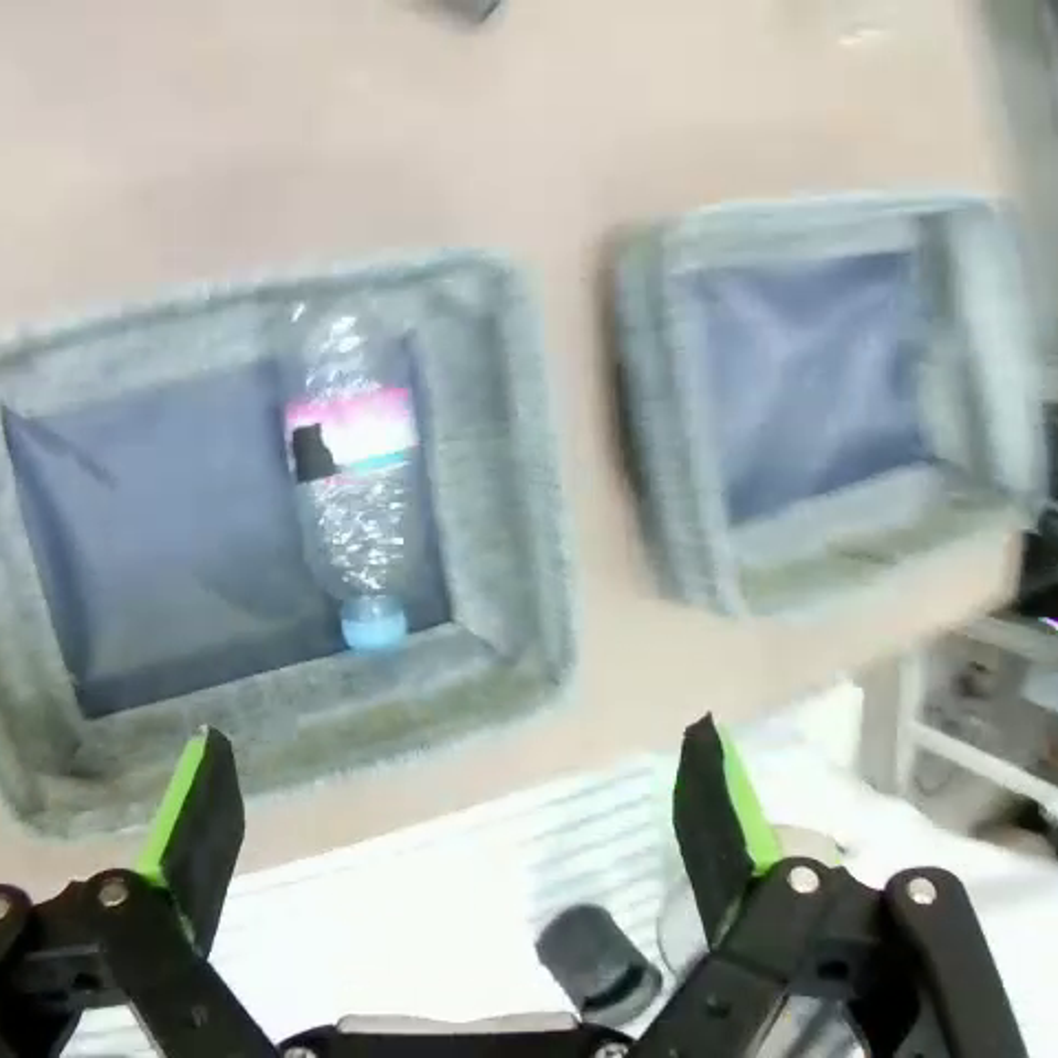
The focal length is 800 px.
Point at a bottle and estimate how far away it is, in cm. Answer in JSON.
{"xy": [351, 424], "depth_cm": 34.7}
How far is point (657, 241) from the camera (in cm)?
35.7
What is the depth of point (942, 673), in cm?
181.7
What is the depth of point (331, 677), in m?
0.417
